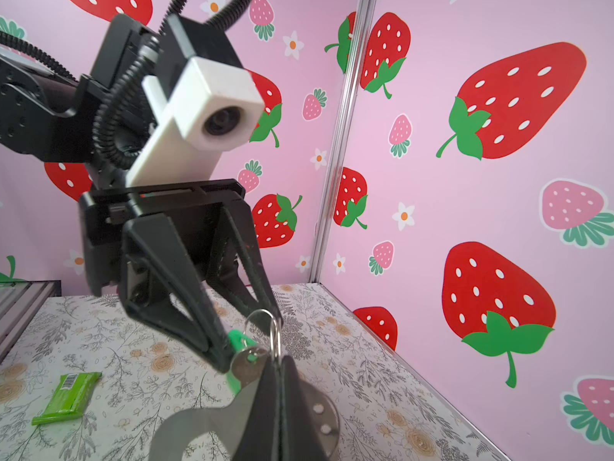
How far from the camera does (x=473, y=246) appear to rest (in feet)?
1.723

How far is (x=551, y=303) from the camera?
16.97 inches

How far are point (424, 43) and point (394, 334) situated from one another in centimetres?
65.1

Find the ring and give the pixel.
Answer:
(266, 323)

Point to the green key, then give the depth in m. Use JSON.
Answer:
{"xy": [239, 344], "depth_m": 0.124}

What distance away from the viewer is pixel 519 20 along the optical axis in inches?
18.87

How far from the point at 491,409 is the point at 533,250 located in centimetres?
26.3

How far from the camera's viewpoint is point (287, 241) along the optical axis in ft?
2.839

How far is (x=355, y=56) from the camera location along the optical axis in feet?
2.600

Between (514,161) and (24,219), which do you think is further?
(24,219)

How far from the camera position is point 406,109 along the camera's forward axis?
664 millimetres

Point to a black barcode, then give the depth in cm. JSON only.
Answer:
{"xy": [69, 383], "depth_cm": 34.8}

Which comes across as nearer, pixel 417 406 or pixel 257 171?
pixel 417 406

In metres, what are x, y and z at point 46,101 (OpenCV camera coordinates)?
(-0.189, -0.088, 0.166)

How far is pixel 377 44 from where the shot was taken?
0.754 metres

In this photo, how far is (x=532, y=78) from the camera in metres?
0.461

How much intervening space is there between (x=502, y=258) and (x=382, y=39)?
2.018ft

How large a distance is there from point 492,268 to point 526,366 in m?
0.146

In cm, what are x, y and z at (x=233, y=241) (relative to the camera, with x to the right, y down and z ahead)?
(-4.7, 0.6, 16.0)

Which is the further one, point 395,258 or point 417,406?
point 395,258
